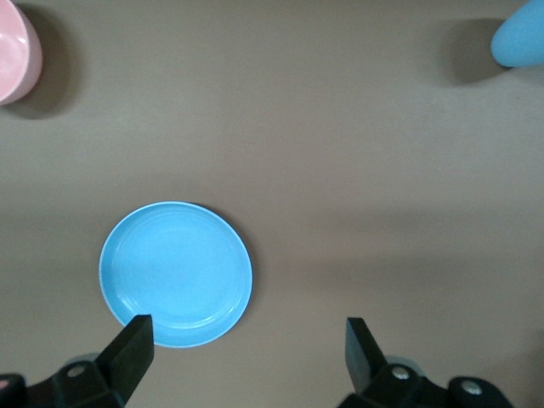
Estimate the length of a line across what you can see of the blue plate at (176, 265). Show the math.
Real size ≈ 19.8 cm
Edges: (110, 235), (242, 311)
Size in the image = √((242 − 110)² + (311 − 235)²) = 152 px
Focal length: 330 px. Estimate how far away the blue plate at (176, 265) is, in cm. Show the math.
Distance = focal length × real size / size in the image = 330 × 19.8 / 152 = 43.0 cm
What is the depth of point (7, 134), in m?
0.419
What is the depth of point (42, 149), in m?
0.422
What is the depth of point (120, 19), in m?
0.397
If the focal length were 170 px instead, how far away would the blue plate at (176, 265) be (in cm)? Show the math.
Distance = focal length × real size / size in the image = 170 × 19.8 / 152 = 22.1 cm
